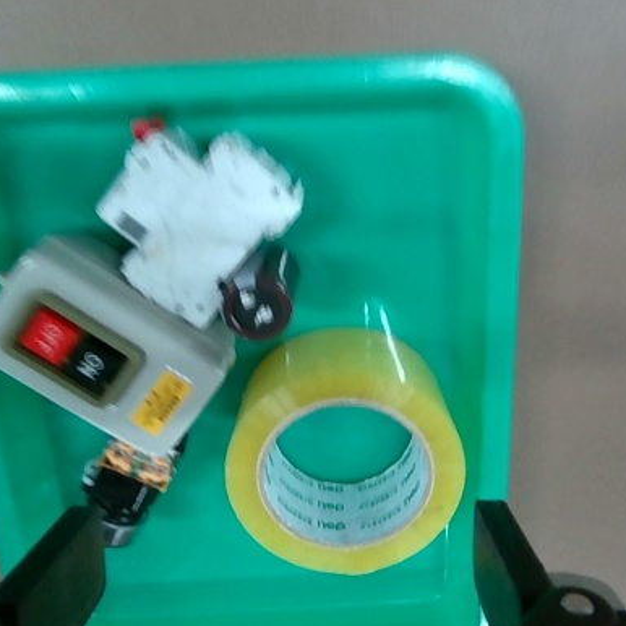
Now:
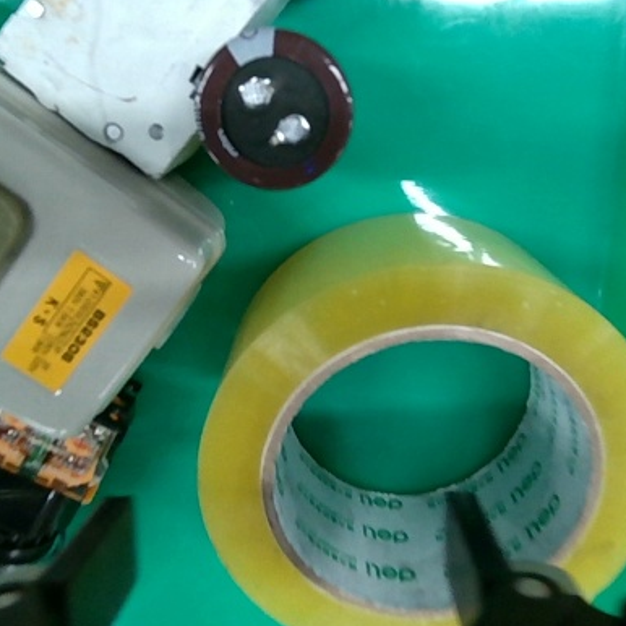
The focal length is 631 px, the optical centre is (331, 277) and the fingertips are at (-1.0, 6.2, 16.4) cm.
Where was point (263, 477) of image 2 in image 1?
[258, 475]
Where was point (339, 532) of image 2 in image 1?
[303, 504]
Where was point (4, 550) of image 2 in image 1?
[118, 517]
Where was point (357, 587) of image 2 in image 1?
[311, 533]
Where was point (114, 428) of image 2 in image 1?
[178, 451]
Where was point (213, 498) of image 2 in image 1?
[233, 487]
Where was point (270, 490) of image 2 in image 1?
[262, 482]
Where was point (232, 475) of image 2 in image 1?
[243, 475]
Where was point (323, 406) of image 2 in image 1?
[294, 434]
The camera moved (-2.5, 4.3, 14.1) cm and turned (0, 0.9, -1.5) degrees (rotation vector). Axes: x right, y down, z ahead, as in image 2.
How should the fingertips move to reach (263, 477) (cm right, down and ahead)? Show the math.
In image 1: (258, 475)
Lens distortion: small, but the parallax is too slight for a reliable depth
Estimated depth: about 14.6 cm
Right of the camera = (x - centre x) * depth / focal length = (263 - 331) * 14.6 / 631 = -1.6 cm
Down from the camera = (y - centre y) * depth / focal length = (477 - 277) * 14.6 / 631 = 4.6 cm
From the fingertips = (right, down, depth) - fingertips = (-1.6, 4.6, 14.6) - (-1.0, 6.2, 16.4) = (-0.6, -1.6, -1.8) cm
Between the fingers? maybe
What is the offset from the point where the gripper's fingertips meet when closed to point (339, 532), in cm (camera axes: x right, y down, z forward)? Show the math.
In image 1: (303, 504)
Lens distortion: small
Without the rotation = (303, 504) rotated by (0, -0.9, 1.5) degrees = (287, 503)
Parallax in x = 287 - 339 = -52 px
Pixels from centre = 287 - 331 = -44 px
Depth = (focal length * move right - pixels from centre * move ahead) / parallax = (631 * (-2.5) - (-44) * 14.1) / (-52) = (-1577.5 - (-620.4)) / (-52) = -957.1 / (-52) = 18.4 cm
Right of the camera = (x - centre x) * depth / focal length = (339 - 331) * 18.4 / 631 = 0.2 cm
Down from the camera = (y - centre y) * depth / focal length = (532 - 277) * 18.4 / 631 = 7.4 cm
From the fingertips = (right, down, depth) - fingertips = (0.2, 7.4, 18.4) - (-1.0, 6.2, 16.4) = (1.2, 1.2, 2.0) cm
Between the fingers? no
